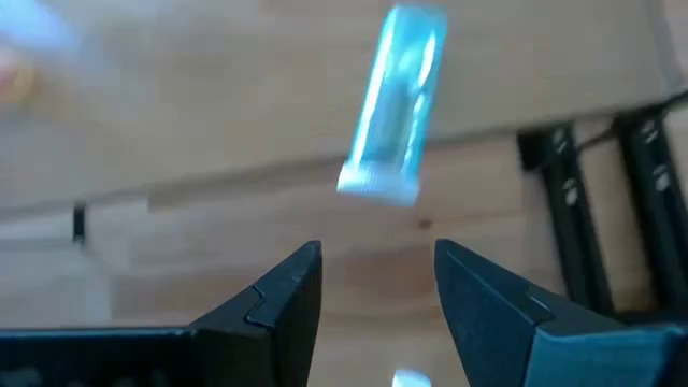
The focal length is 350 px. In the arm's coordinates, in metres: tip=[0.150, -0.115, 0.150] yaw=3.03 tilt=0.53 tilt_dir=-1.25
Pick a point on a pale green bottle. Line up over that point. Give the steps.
Pale green bottle: pixel (392, 102)
Where the gripper would land: (415, 242)
Offset right in the image ≈ 0.002 m
Offset up in the image ≈ 0.051 m
Image right, in the arm's axes = (cos(yaw), sin(yaw)) = (cos(3.03), sin(3.03)) = (-0.994, 0.111)
Image up, in the arm's axes = (-sin(yaw), cos(yaw)) = (-0.111, -0.994)
Move = offset right × image right + offset up × image up = 0.002 × (-0.994, 0.111) + 0.051 × (-0.111, -0.994) = (-0.008, -0.050) m
Goal = tip + move = (0.150, -0.115) + (-0.008, -0.050) = (0.142, -0.165) m
Length of the move = √((-0.008)² + (-0.050)²) = 0.051 m
Lined up already (within 0.02 m)? 0.051 ≥ 0.02, so no
